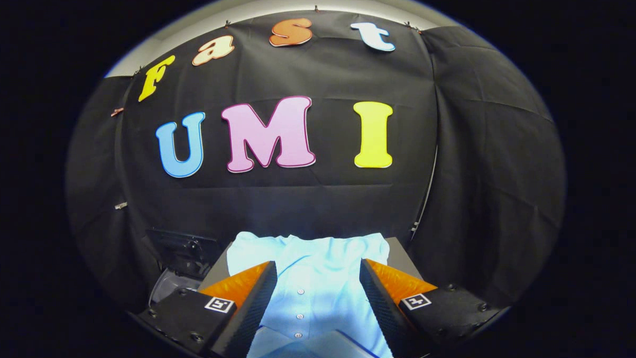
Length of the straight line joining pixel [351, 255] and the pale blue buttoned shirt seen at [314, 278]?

~3.3 in

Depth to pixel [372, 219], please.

~28.2 in

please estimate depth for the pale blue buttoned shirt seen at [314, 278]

~8.8 in

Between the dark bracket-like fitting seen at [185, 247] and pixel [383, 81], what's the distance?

~37.2 in

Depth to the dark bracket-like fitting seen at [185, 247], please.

~13.6 in

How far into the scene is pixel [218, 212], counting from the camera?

~26.9 in

